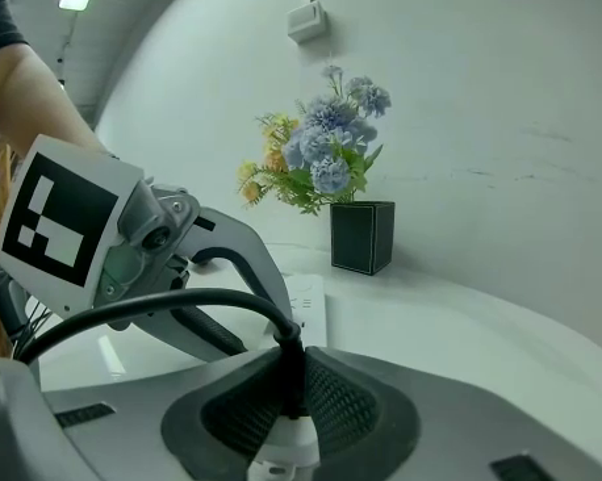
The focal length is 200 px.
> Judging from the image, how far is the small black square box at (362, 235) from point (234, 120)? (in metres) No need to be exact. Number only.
0.54
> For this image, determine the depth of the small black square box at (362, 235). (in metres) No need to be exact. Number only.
0.32
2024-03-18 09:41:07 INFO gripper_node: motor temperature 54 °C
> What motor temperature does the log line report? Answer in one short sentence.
The log reports a motor temperature of 54 °C.
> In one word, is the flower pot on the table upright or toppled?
Upright
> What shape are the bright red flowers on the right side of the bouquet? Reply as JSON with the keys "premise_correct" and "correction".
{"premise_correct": false, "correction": "The flowers on the right side of the bouquet are pale blue, not bright red."}
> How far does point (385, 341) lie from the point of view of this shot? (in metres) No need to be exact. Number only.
0.18
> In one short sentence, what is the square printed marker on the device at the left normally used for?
It lets a camera track the position and orientation of the device.
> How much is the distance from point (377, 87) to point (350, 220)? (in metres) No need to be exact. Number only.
0.20
